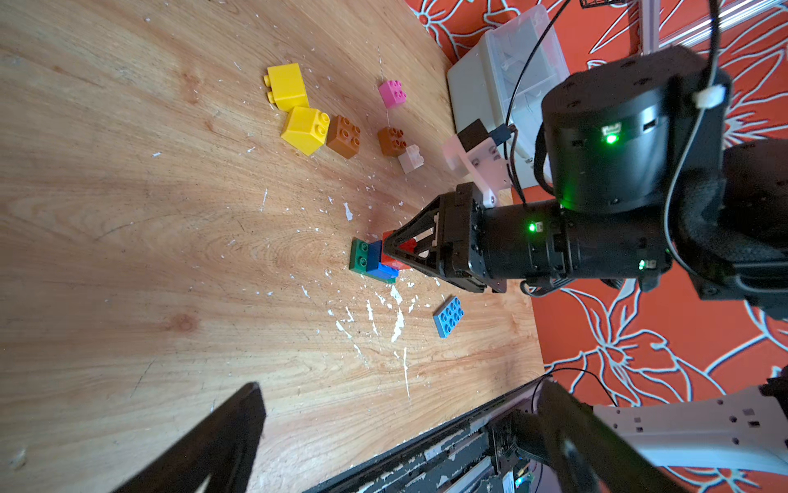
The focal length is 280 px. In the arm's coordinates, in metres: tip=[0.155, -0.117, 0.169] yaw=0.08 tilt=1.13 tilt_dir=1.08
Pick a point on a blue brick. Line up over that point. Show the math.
Blue brick: pixel (378, 262)
Going straight down, the gripper lands at: (225, 378)
Offset right in the picture ≈ 0.125 m
Offset up in the picture ≈ 0.105 m
Picture right, in the arm's axes = (cos(yaw), sin(yaw)) = (cos(0.08), sin(0.08)) = (0.997, 0.080)
Picture up, in the arm's axes = (-sin(yaw), cos(yaw)) = (-0.080, 0.997)
Move = offset right * picture right + offset up * picture up = 0.125 * (0.997, 0.080) + 0.105 * (-0.080, 0.997) = (0.116, 0.115) m
Goal = tip + move = (0.155, -0.117) + (0.116, 0.115) = (0.271, -0.002) m
Length of the move = sqrt(0.116^2 + 0.115^2) = 0.163 m
Lined up before moving (within 0.02 m)? 0.163 >= 0.02, so no
